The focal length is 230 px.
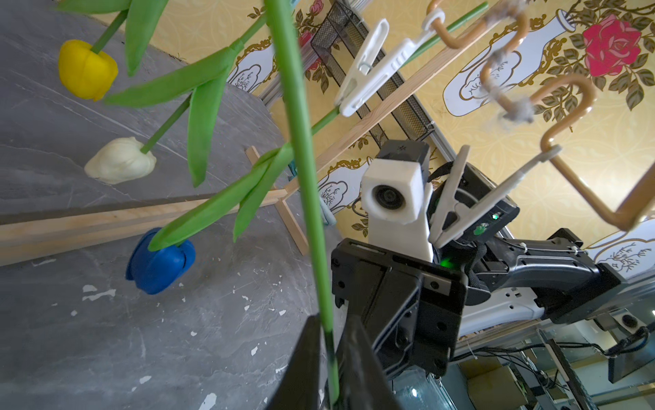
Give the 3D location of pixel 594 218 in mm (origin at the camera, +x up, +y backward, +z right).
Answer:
(-50, -593, 690)

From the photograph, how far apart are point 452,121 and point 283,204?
1.797 feet

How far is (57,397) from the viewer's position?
0.170 meters

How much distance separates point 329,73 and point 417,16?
1.003 ft

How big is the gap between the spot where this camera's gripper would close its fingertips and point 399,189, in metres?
0.070

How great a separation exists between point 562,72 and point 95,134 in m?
0.978

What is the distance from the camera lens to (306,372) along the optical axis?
0.064 m

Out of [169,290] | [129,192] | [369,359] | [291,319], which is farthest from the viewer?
[291,319]

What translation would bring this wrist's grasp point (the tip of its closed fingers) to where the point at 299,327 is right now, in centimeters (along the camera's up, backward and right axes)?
(-15.9, -30.3, -5.2)

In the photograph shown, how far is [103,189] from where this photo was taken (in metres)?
0.266

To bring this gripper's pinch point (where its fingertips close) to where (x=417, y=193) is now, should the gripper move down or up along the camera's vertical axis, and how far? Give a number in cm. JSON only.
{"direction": "up", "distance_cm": 5.3}

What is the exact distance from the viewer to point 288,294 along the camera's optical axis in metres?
0.416

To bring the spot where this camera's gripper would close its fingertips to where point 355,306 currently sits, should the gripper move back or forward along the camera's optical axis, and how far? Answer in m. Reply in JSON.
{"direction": "forward", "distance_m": 0.053}

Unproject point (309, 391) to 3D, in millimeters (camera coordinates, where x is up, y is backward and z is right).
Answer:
(-46, -59, -5)

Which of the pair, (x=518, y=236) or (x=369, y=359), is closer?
(x=369, y=359)

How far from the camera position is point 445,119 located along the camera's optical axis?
68.8 cm

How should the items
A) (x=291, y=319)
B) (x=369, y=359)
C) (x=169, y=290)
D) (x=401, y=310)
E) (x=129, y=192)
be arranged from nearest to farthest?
(x=369, y=359), (x=401, y=310), (x=169, y=290), (x=129, y=192), (x=291, y=319)

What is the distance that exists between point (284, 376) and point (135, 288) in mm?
265

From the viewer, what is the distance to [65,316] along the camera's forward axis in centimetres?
19.3

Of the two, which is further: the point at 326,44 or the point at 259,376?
the point at 326,44

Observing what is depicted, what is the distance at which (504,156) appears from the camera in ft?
2.123

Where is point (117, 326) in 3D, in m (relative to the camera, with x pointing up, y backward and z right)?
(-0.113, -0.215, -0.200)

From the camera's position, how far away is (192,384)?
0.776 ft

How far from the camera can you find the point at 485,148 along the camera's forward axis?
660 millimetres

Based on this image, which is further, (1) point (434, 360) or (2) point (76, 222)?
(2) point (76, 222)

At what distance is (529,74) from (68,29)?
971 mm

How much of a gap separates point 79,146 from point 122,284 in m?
0.167
